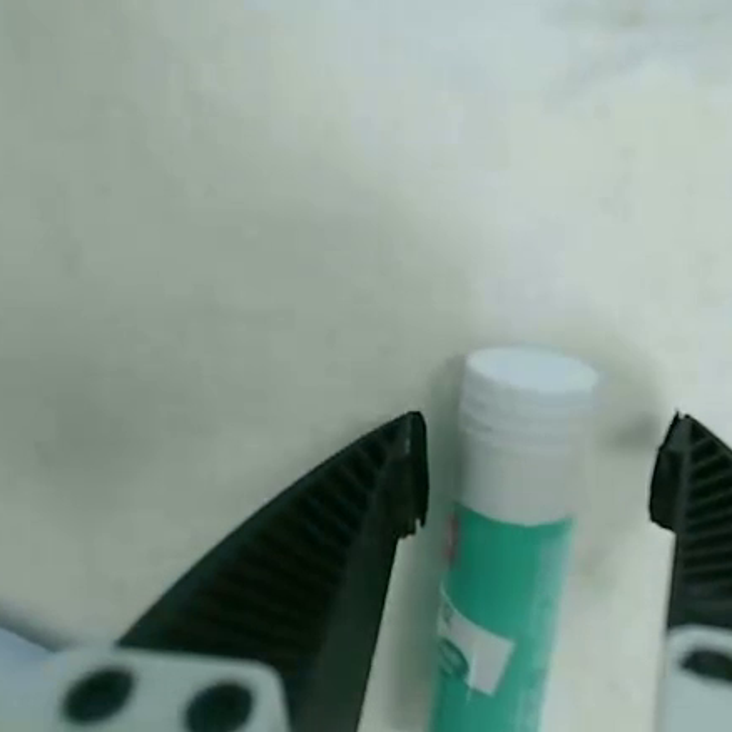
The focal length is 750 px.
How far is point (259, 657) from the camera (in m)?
0.083
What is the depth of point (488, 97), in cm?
13.0
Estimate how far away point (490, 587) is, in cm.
12.7
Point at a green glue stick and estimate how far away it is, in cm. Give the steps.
Pixel: (512, 515)
Edges: (452, 536), (568, 550)
Apparent size = √((568 − 452)² + (550 − 536)²) = 117 px
Real size ≈ 2.0 cm
Distance = focal length × real size / apparent size = 750 × 2.0 / 117 = 12.8 cm
